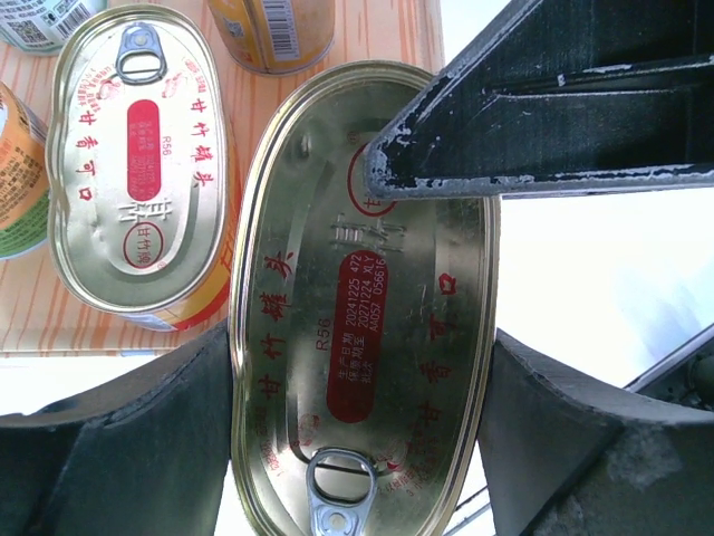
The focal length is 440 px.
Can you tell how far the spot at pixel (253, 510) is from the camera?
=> 11.9 cm.
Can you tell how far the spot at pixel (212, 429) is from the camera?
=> 11.1 cm.
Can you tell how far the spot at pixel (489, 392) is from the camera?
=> 11.6 cm.
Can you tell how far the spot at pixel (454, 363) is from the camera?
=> 12.5 cm.
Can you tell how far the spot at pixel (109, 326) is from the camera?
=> 19.8 cm.
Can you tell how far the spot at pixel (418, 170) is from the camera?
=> 10.3 cm.
